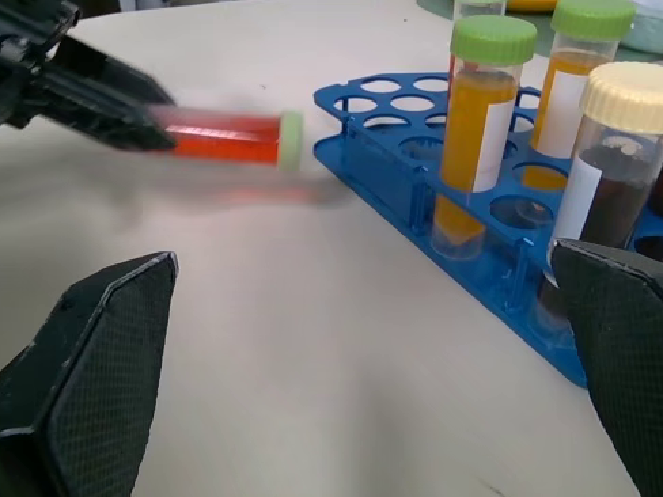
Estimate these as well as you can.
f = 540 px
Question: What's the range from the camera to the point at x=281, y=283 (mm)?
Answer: Looks like 263 millimetres.

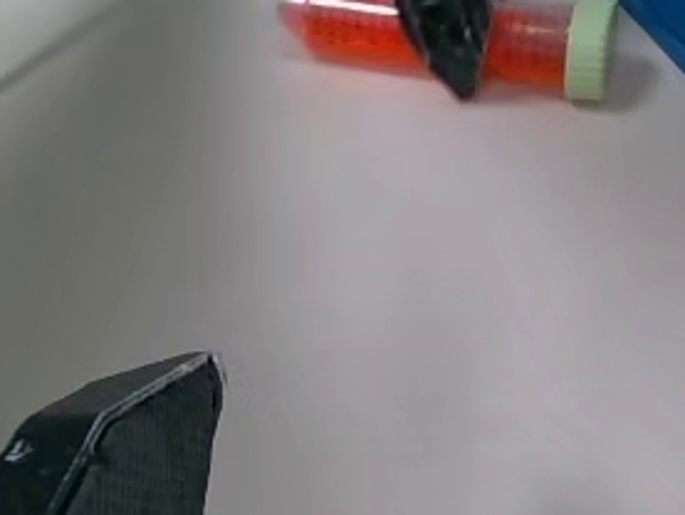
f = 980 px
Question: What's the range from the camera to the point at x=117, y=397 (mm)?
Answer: Looks like 83 millimetres.

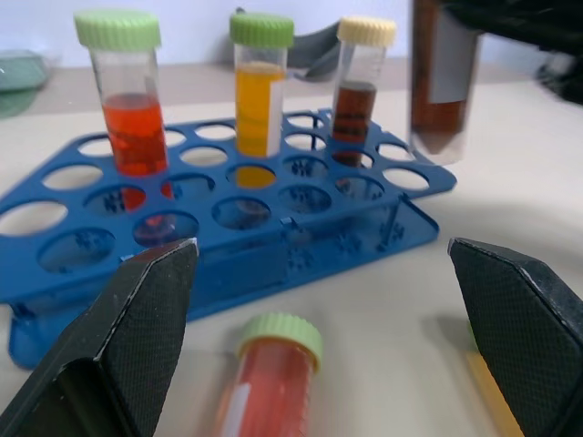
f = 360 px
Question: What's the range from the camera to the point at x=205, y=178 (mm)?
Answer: Looks like 212 millimetres.

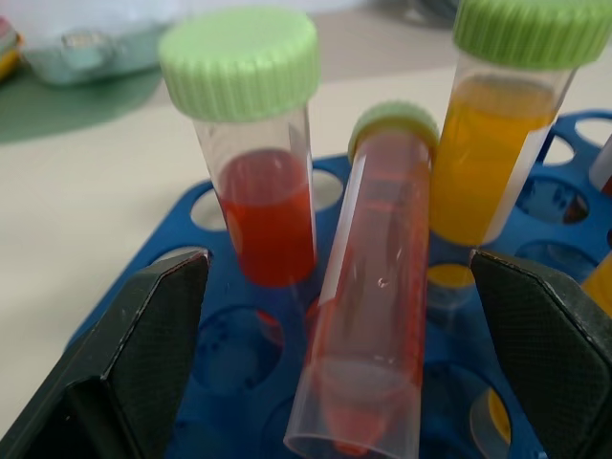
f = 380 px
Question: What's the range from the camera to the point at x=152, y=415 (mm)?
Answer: Looks like 64 millimetres.

